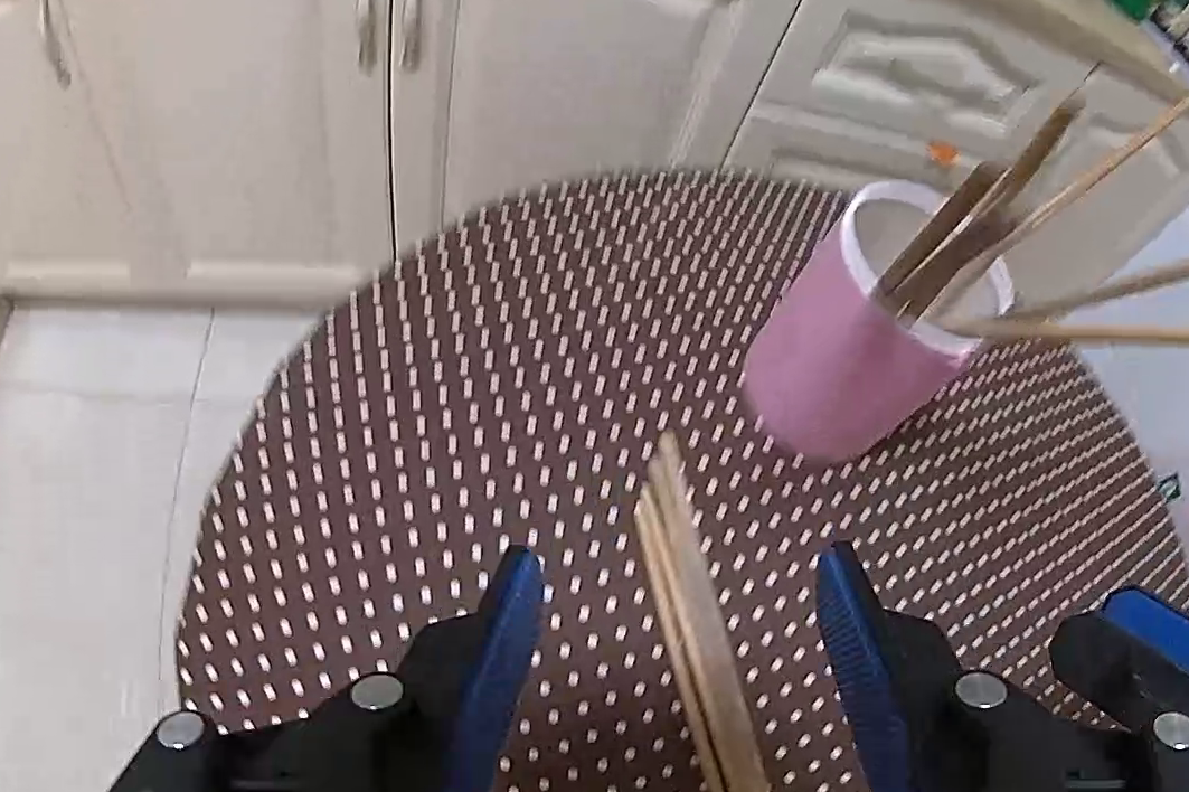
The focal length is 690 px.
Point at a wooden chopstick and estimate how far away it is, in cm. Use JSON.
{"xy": [664, 592], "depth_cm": 27.1}
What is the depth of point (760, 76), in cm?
70.3
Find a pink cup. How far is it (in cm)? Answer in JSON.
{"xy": [832, 375], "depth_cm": 27.6}
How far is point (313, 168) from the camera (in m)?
0.731
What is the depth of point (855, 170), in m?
0.848
